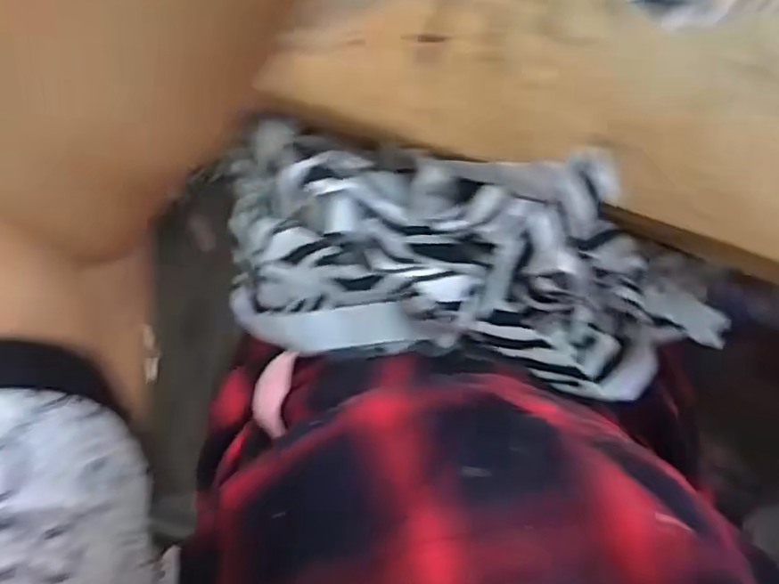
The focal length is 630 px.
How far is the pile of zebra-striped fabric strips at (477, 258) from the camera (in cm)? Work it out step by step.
Edge pixels: (234, 261), (729, 321)
Real size ≈ 35.1 cm
Size in the image = √((729 - 234)² + (321 - 261)²) = 499 px
Depth = focal length × real size / size in the image = 630 × 35.1 / 499 = 44.3 cm
